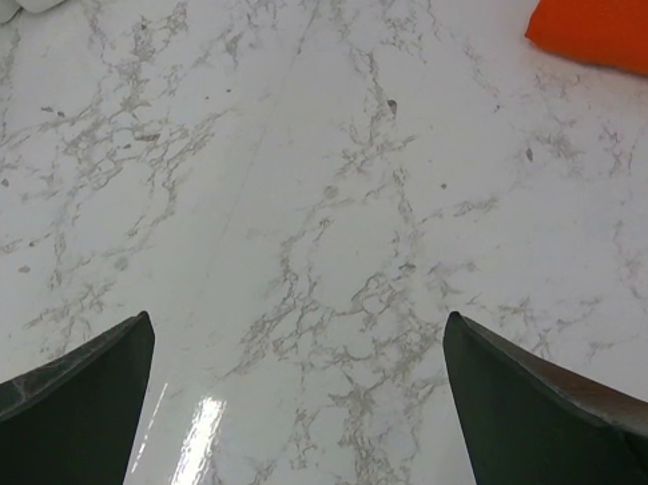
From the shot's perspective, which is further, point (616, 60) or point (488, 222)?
point (616, 60)

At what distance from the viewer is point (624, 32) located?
0.462 metres

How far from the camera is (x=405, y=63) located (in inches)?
20.33

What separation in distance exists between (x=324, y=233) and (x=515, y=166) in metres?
0.174

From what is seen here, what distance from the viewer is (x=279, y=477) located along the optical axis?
0.364m

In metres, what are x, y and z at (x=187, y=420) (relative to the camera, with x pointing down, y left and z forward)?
(0.135, 0.103, 0.387)

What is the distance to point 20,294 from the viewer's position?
0.445 metres

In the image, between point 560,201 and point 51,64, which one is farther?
point 51,64

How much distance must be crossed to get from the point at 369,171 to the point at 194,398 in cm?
24.1

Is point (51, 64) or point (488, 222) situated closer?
point (488, 222)

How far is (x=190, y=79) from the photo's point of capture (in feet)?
1.751

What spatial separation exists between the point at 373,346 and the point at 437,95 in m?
0.248

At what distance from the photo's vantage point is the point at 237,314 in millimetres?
420

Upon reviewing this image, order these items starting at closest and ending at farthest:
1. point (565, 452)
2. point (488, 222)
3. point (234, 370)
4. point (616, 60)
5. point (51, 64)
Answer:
point (565, 452) → point (234, 370) → point (488, 222) → point (616, 60) → point (51, 64)

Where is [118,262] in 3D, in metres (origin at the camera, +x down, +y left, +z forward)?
(0.018, 0.181, 0.450)

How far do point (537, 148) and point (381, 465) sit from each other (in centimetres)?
29.5

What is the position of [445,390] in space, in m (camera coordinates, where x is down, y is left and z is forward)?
(0.108, -0.088, 0.381)

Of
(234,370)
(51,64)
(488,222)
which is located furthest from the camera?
(51,64)

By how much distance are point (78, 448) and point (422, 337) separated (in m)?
0.327

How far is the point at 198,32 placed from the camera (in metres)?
0.562

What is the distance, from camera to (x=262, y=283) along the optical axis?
0.429 m

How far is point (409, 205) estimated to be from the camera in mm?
449

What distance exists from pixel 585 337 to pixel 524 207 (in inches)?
4.47
